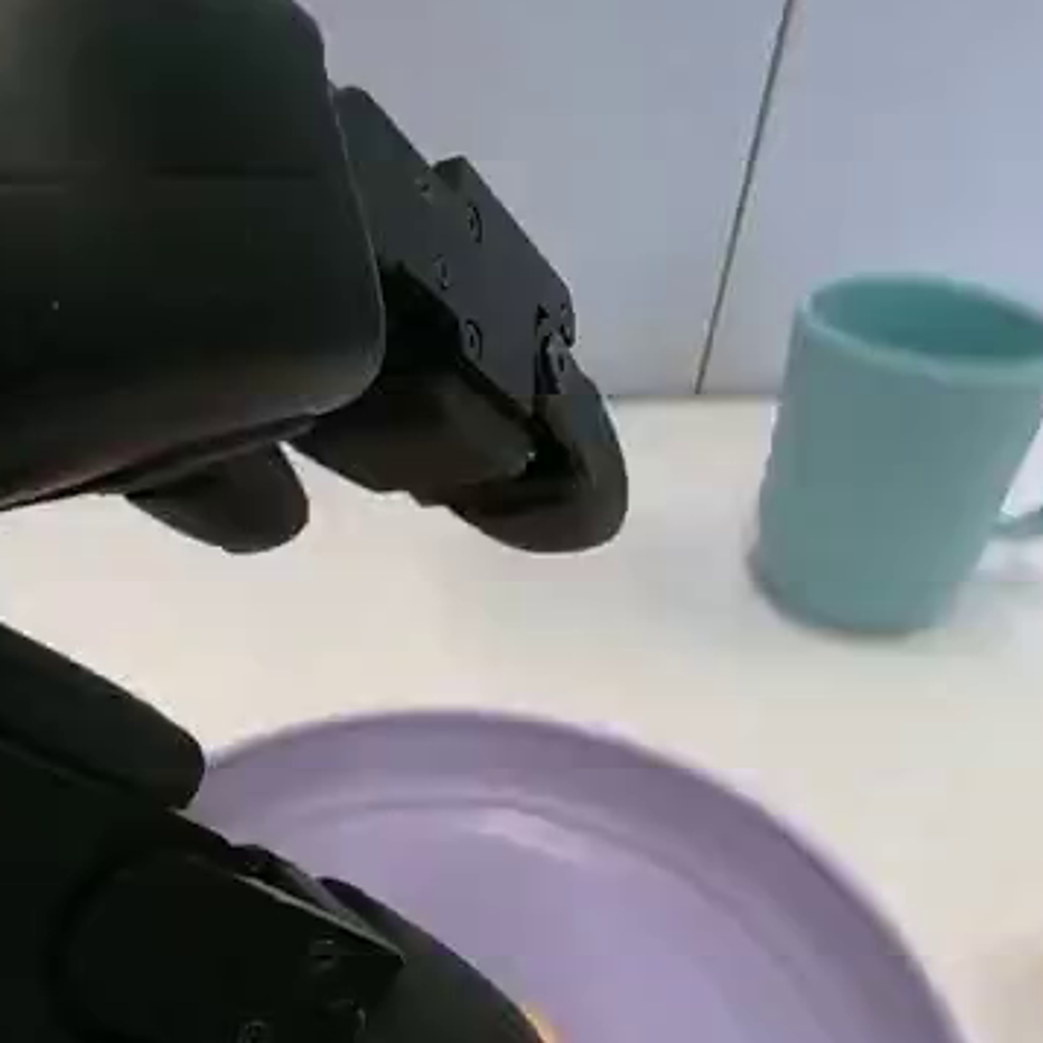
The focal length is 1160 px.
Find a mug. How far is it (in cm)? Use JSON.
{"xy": [921, 381], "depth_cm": 31.7}
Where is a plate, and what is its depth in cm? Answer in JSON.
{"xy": [635, 901], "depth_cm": 28.3}
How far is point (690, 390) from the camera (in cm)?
51.9
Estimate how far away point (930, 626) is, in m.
0.390
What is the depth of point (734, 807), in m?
0.280
